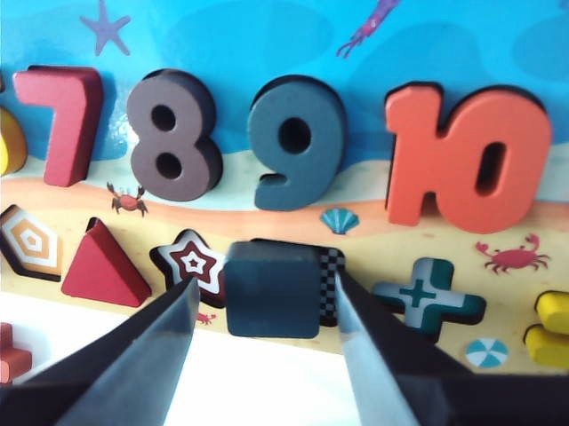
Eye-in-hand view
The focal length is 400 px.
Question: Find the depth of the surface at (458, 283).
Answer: 14 centimeters

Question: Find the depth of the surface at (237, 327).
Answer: 15 centimeters

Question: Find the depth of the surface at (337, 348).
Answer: 17 centimeters

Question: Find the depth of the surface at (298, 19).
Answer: 12 centimeters

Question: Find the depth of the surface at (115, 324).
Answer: 20 centimeters

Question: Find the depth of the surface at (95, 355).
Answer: 7 centimeters

